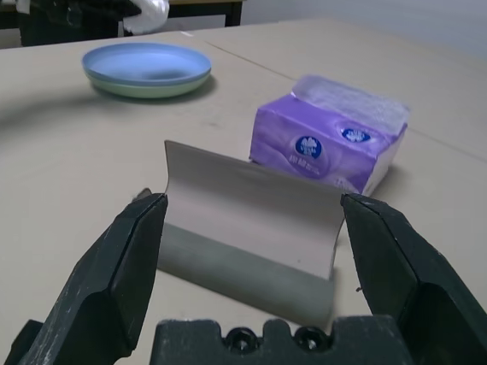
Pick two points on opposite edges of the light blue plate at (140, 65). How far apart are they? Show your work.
True size ≈ 19.4 cm
Edges: (83, 65), (210, 65)
Size in pixels = 210 − 83 = 127 px
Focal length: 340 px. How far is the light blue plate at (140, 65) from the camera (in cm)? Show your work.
Depth = focal length × true size / size in pixels = 340 × 19.4 / 127 = 51.9 cm
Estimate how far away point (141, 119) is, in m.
0.431
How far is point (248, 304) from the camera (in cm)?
21.9
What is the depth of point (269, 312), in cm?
21.4
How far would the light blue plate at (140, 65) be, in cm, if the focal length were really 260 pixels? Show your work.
Depth = focal length × true size / size in pixels = 260 × 19.4 / 127 = 39.7 cm
